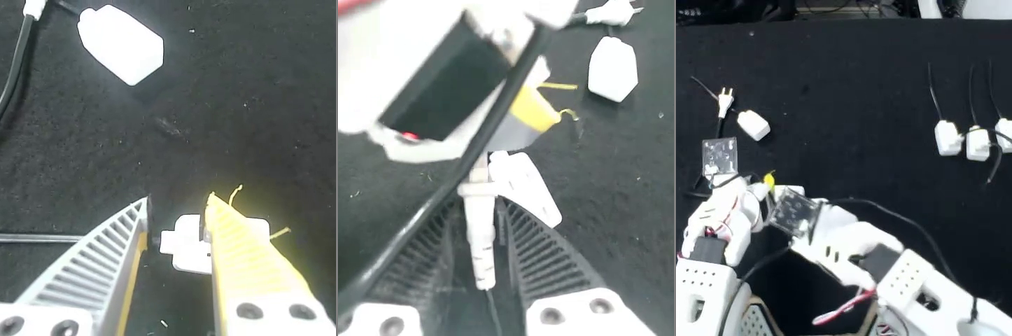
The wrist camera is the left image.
Between point (x=331, y=109) and the small white outlet socket at pixel (x=184, y=246), the one closer to the camera is the small white outlet socket at pixel (x=184, y=246).
Between point (x=280, y=76) and point (x=129, y=69), the one closer to the camera is point (x=129, y=69).
Between point (x=156, y=219) and point (x=302, y=85), the one closer to the camera is point (x=156, y=219).
Between point (x=154, y=116) and point (x=46, y=193), the one closer to the camera is point (x=46, y=193).
The actual distance between point (x=302, y=85) and the small white outlet socket at pixel (x=184, y=246) is close to fifteen centimetres.
Measured in 3D, the distance from point (x=46, y=193) to point (x=331, y=109) is twenty centimetres.
The distance from point (x=280, y=76) to point (x=156, y=219) is fourteen centimetres.
